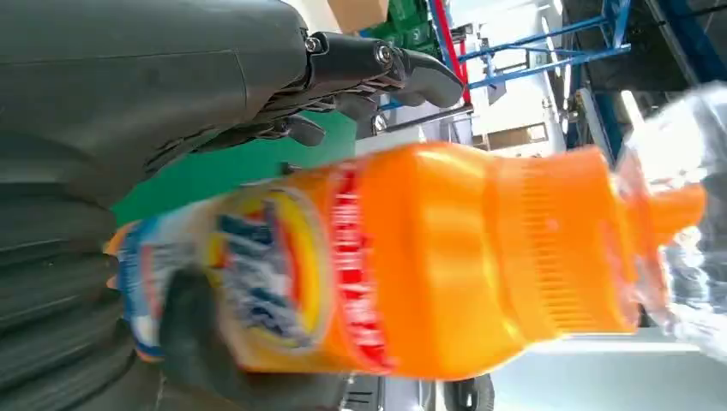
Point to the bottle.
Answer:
(447, 258)

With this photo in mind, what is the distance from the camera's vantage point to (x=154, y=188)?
1.195 feet
